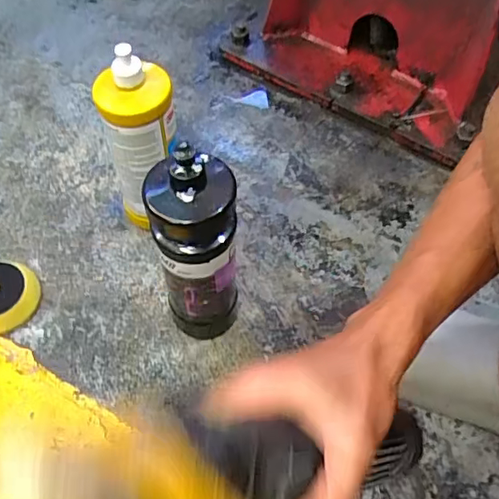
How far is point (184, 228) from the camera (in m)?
0.500
